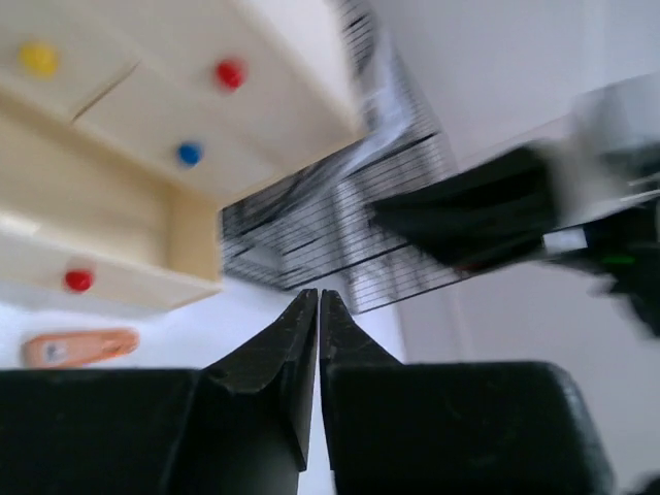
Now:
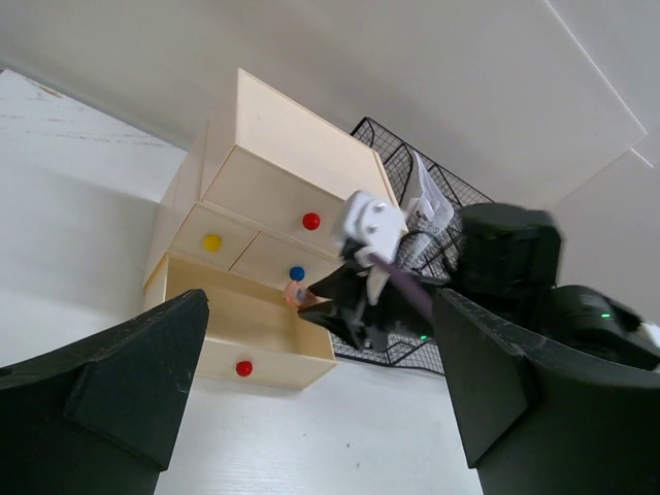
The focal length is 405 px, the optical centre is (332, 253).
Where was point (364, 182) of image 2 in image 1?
[319, 45]
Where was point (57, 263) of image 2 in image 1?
out of view
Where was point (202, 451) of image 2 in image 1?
out of view
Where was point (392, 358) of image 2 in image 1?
[291, 281]
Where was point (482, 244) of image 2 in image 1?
moved
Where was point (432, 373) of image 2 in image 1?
hidden
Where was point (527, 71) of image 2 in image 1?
out of view
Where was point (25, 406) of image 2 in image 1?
on the gripper
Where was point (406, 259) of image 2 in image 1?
[336, 170]
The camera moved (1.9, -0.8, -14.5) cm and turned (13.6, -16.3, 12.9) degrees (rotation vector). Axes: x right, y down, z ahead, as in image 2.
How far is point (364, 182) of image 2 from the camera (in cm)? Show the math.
Same point in image 1: (319, 45)
Lens distortion: small
With the camera's turn undone = (319, 45) rotated by (-13.6, 16.3, -12.9) degrees = (399, 147)
Disparity in x = 399 - 364 = 35 px
Pixels from centre = 399 - 332 = 67 px
Depth = (focal length * move right - pixels from centre * move ahead) / disparity = (405 * 1.9 - 67 * (-14.5)) / 35 = (769.5 - (-971.5)) / 35 = 1741 / 35 = 49.7 cm
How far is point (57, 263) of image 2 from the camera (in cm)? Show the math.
Same point in image 1: out of view, so can't triangulate
Depth ~ 44.3 cm
